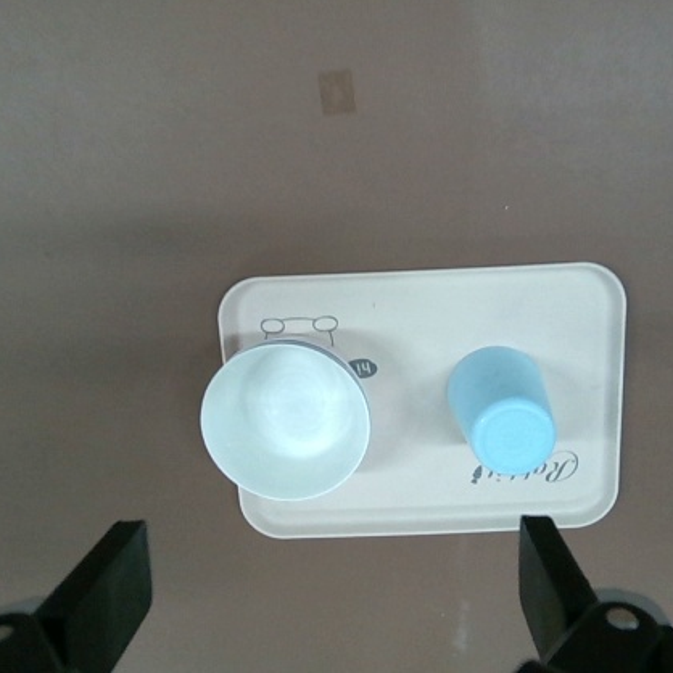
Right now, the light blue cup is 10.2 inches from the gripper tips.
